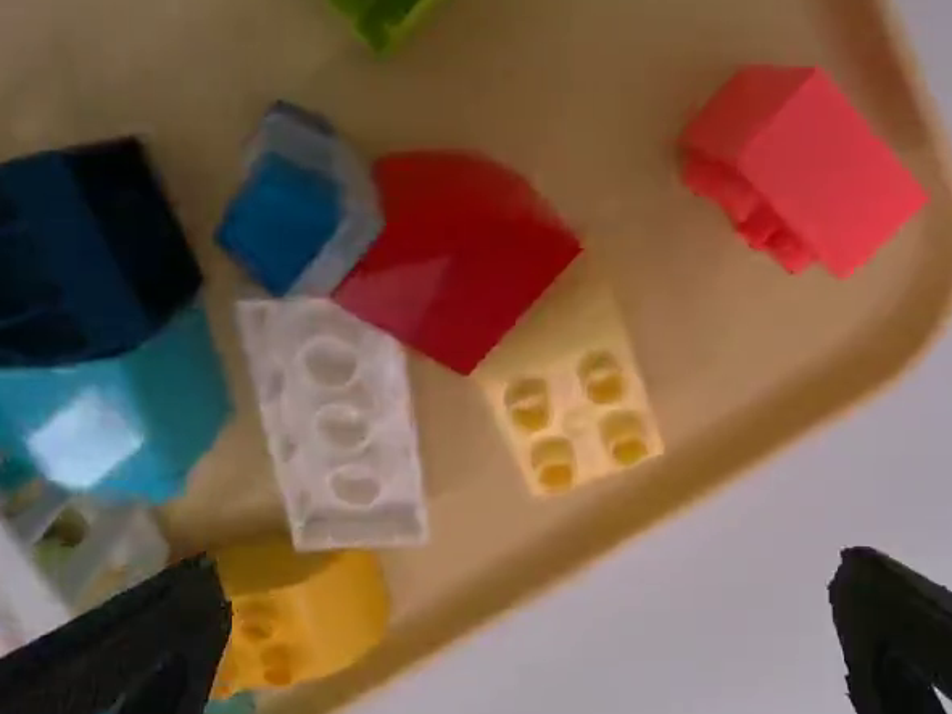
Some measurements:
[INFO] gripper translation to the deeper yellow block @ <324, 611>: 5.3 centimetres to the left / 5.6 centimetres down / 4.5 centimetres forward.
[INFO] the bright red block @ <820, 165> lateral offset relative to the gripper: 5.0 centimetres to the right.
[INFO] the bright red block @ <820, 165> approach depth from the gripper tips: 4.2 centimetres.
[INFO] vertical fingertip jog to the bright red block @ <820, 165> in wrist frame: 5.5 centimetres up.
[INFO] the pale yellow block @ <571, 408> forward distance from tips along the gripper's axis: 5.1 centimetres.
[INFO] fingertip distance (the dark red block @ <459, 263>): 5.4 centimetres.
[INFO] depth of the white block @ <334, 432>: 14.4 centimetres.
